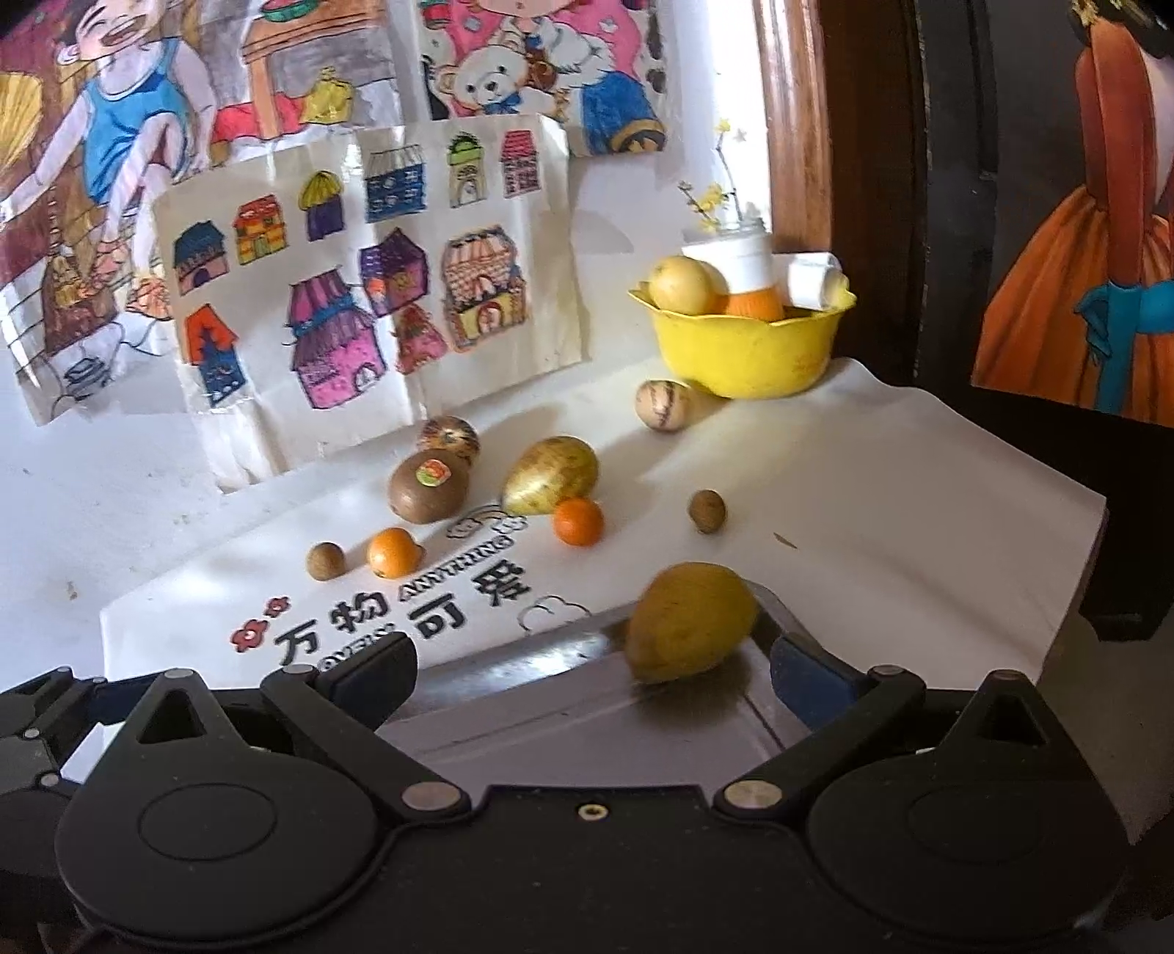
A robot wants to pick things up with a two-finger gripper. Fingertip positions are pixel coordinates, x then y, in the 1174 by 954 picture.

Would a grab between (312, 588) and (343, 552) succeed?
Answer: Yes

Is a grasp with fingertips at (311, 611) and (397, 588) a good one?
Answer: No

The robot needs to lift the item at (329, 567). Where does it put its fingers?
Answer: [[303, 575], [357, 565]]

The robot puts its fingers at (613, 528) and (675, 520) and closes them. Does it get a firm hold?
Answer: No

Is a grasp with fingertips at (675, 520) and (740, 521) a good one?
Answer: Yes

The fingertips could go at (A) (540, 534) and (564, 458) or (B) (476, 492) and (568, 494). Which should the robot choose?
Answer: A

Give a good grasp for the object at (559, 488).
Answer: [[492, 496], [611, 484]]

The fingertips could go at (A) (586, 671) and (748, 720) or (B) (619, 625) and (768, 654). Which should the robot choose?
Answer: B

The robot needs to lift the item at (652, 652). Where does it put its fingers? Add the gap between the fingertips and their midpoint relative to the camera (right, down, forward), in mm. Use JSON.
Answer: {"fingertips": [[609, 638], [776, 639]], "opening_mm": 86, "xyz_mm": [50, 68, 271]}

